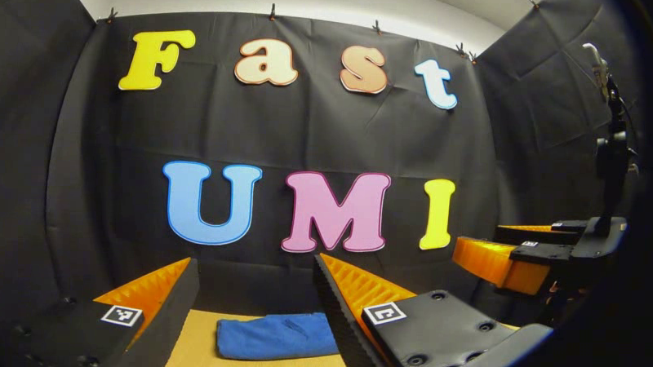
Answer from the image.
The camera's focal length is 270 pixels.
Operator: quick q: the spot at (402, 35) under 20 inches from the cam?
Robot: nope
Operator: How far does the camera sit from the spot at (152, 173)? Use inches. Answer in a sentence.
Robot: Relative to the camera, the spot at (152, 173) sits at a depth of 29.9 inches.
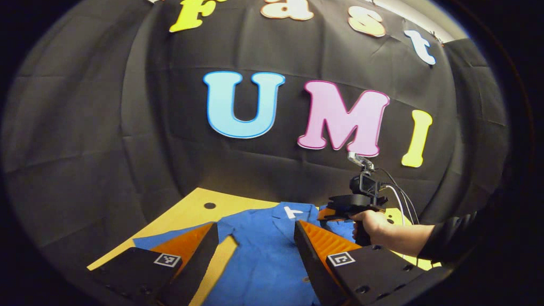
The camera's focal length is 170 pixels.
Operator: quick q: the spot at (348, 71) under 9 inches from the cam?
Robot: nope
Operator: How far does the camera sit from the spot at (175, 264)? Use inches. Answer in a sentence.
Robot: Relative to the camera, the spot at (175, 264) sits at a depth of 2.4 inches.
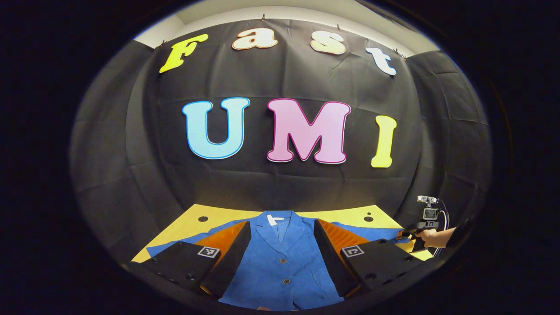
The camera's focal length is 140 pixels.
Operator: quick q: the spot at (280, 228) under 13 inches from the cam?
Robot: nope
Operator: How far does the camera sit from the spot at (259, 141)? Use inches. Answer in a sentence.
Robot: Relative to the camera, the spot at (259, 141) sits at a depth of 23.5 inches.
